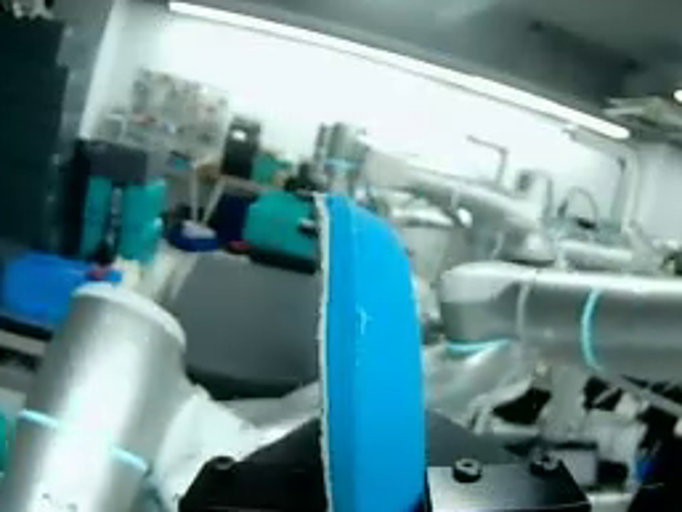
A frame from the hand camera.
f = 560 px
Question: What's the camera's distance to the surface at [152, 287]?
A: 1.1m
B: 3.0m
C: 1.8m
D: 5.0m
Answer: C: 1.8m

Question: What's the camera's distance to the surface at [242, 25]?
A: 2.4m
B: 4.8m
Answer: B: 4.8m

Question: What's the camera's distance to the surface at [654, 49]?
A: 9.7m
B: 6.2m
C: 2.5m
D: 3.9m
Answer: D: 3.9m

